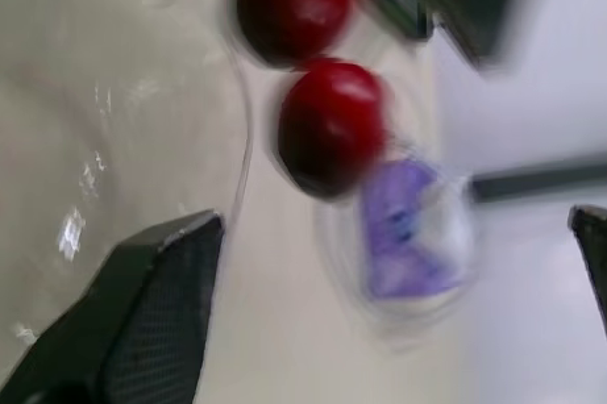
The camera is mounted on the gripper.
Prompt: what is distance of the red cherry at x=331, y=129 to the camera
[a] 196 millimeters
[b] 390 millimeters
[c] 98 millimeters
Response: c

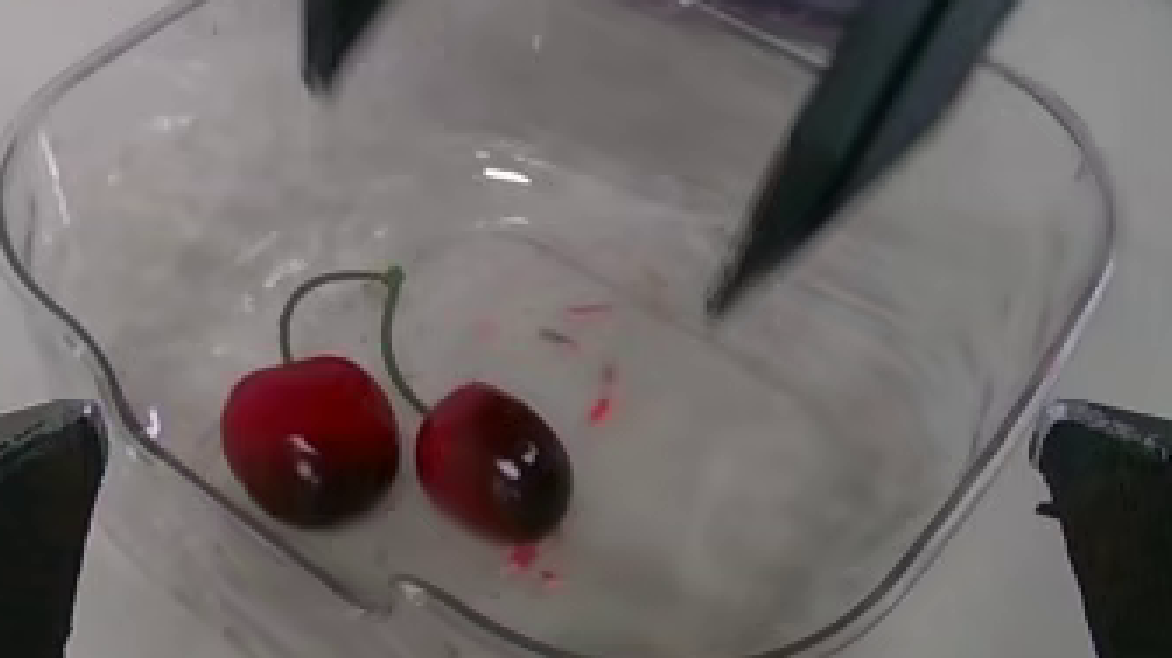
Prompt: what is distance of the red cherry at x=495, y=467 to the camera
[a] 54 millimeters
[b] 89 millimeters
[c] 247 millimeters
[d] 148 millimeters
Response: c

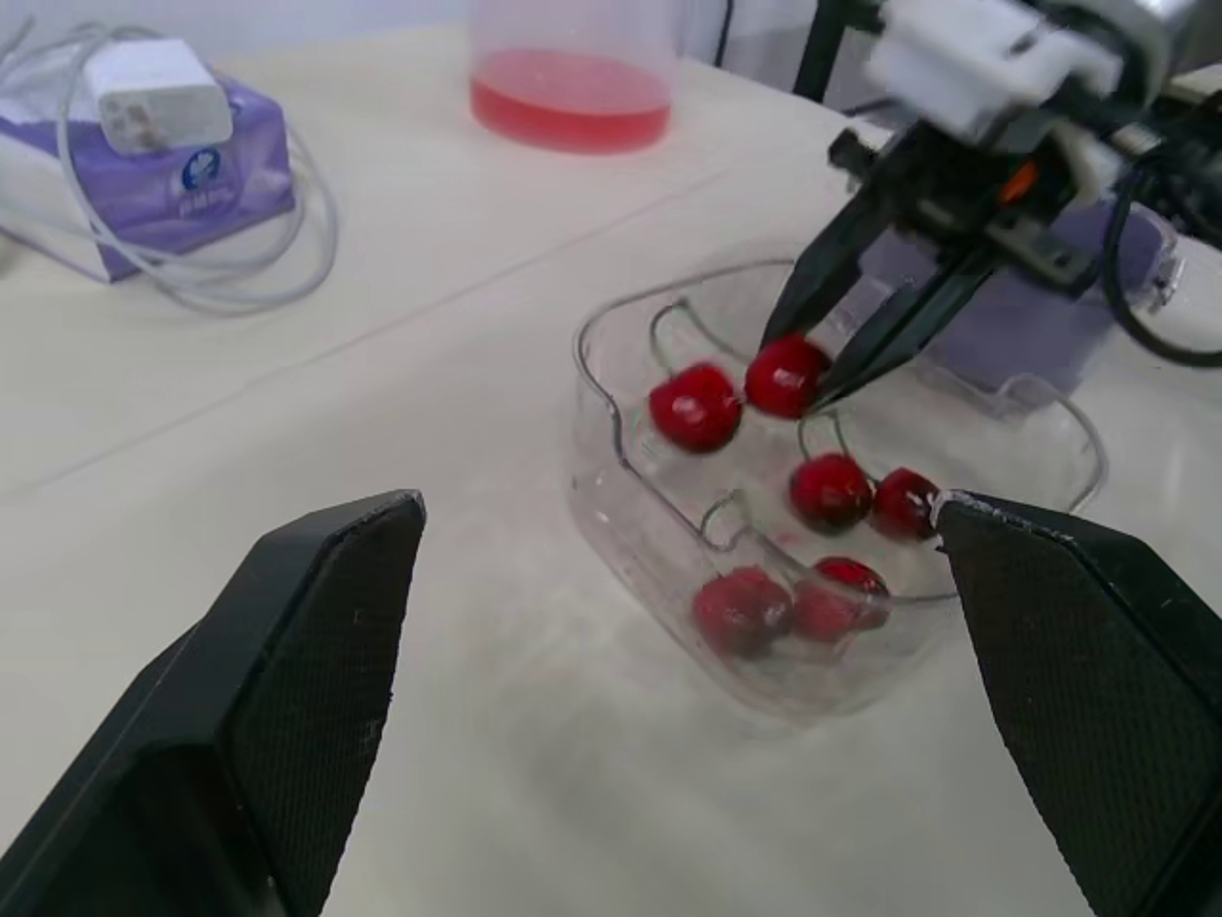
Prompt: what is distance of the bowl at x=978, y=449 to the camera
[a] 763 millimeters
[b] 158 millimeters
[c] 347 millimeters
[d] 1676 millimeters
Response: c

